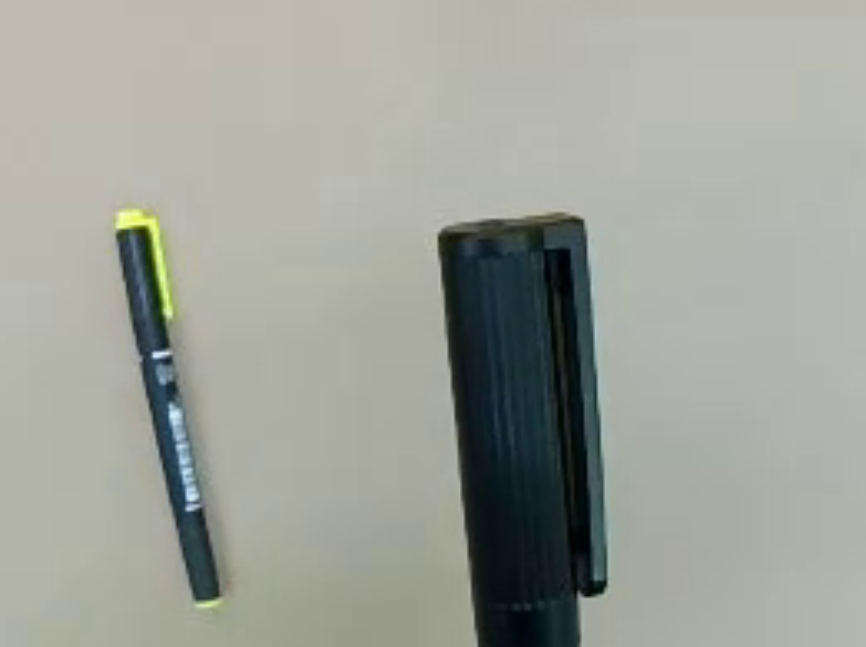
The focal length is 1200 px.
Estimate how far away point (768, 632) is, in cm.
40.1
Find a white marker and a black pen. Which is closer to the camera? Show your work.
White marker: at (512, 277), depth ≈ 11.3 cm
Black pen: at (141, 260), depth ≈ 37.3 cm
Depths: 11.3 < 37.3
Closer: white marker
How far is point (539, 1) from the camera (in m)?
0.36
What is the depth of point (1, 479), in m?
0.40
